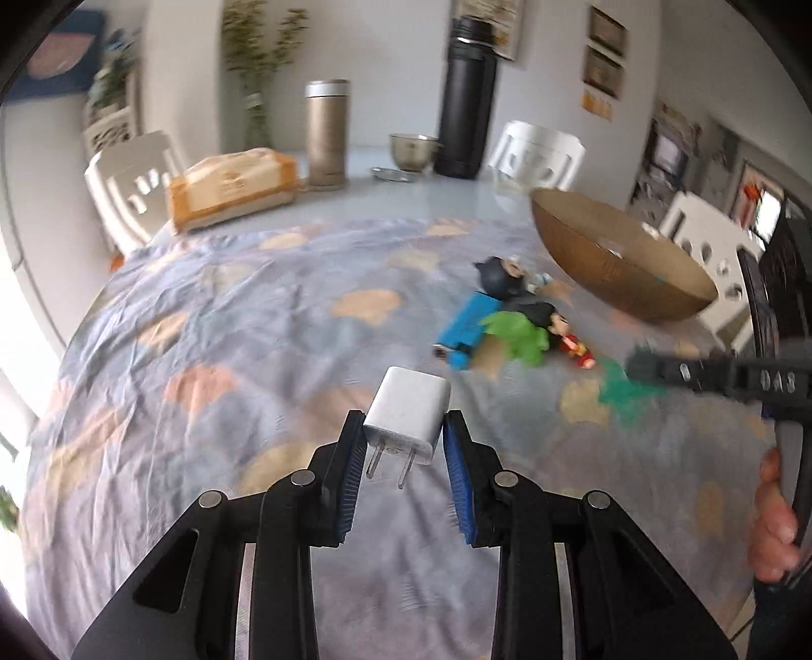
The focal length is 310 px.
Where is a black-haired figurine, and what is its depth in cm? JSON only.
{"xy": [542, 315], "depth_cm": 20.5}
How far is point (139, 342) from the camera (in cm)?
18.7
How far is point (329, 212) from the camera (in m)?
0.390
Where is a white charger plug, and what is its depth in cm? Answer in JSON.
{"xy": [410, 404], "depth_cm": 11.2}
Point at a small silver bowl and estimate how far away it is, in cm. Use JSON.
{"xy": [412, 152], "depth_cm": 57.5}
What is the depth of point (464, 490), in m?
0.077
